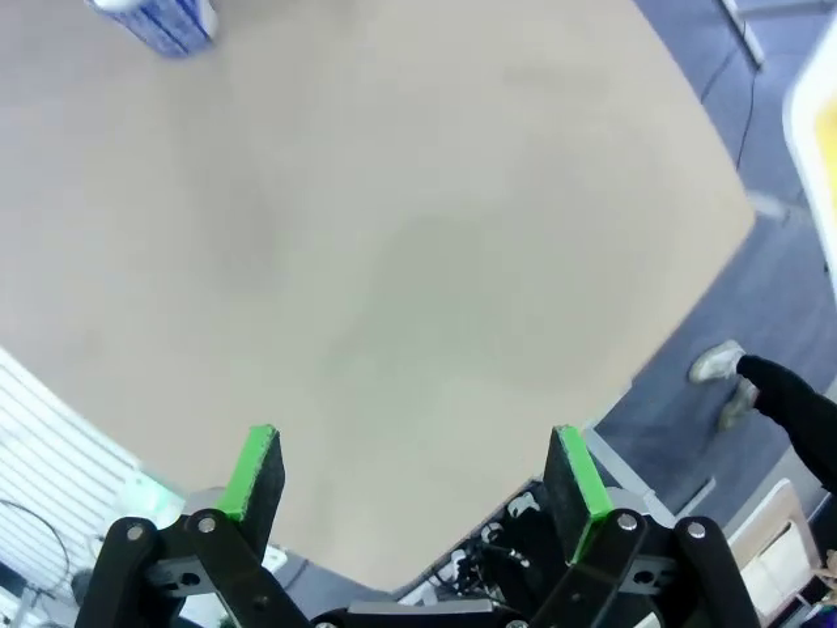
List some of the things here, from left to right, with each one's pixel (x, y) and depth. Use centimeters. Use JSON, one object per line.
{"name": "white slatted panel", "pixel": [54, 463], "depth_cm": 46.3}
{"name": "white table with yellow top", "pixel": [413, 242], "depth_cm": 35.4}
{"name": "white shoe", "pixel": [721, 361], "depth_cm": 165.4}
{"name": "white shoe", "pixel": [743, 401], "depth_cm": 177.2}

